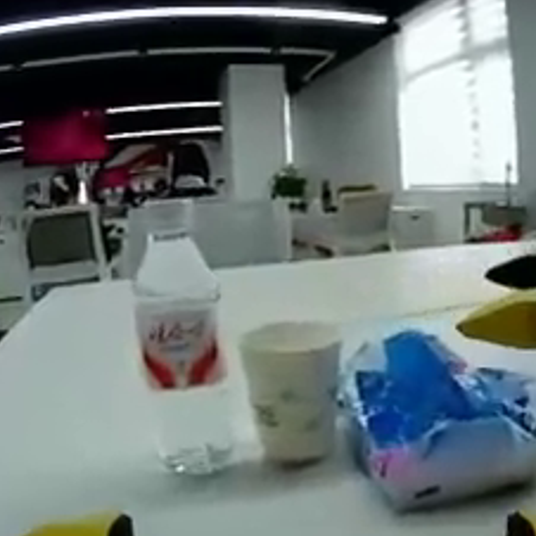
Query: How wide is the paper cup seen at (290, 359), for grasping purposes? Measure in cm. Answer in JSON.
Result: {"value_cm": 5.5}
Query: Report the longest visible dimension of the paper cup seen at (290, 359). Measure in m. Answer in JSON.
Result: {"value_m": 0.099}
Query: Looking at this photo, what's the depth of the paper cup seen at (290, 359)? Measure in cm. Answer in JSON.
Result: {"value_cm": 30.1}
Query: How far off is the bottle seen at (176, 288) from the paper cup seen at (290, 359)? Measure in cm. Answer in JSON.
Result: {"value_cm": 8.0}
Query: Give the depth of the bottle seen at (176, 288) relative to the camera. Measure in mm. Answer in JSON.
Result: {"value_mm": 287}
